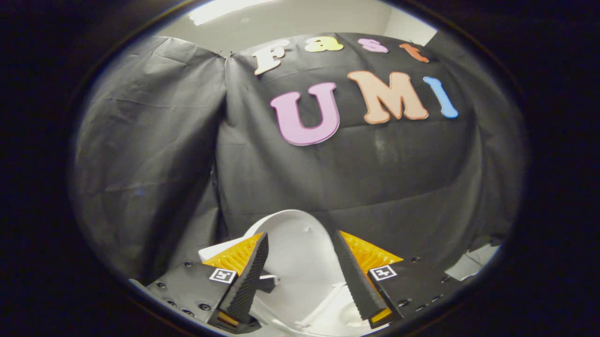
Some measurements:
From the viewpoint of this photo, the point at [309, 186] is 0.595 m away.
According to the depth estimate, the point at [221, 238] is 0.573 m from the camera.
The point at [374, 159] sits 0.536 m from the camera.
